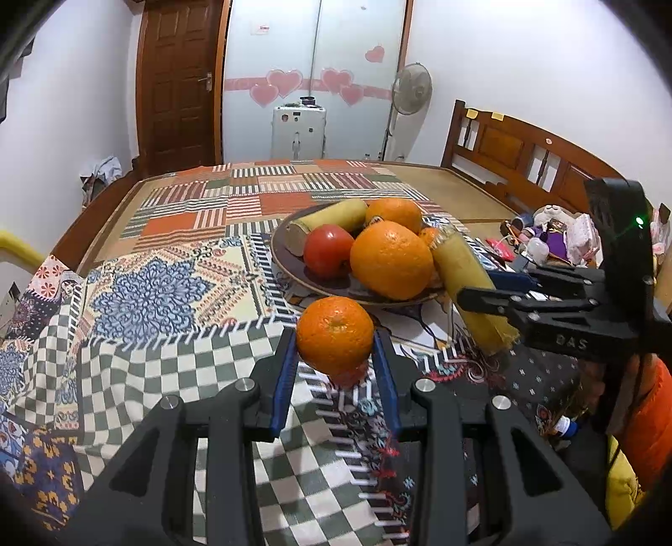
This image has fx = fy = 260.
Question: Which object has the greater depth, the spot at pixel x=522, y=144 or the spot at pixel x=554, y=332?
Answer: My answer is the spot at pixel x=522, y=144.

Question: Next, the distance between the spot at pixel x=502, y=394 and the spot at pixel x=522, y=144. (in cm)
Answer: 145.0 cm

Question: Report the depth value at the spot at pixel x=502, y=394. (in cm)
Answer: Estimated at 15.5 cm.

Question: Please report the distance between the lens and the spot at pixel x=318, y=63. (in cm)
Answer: I'd say 156.0 cm.

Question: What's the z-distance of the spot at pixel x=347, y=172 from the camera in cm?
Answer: Looks like 116.0 cm.

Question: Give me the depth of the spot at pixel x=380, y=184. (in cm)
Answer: Maybe 108.2 cm.

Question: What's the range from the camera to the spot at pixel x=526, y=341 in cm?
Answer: I'd estimate 11.5 cm.

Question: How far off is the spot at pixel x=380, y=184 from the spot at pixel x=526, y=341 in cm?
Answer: I get 105.7 cm.

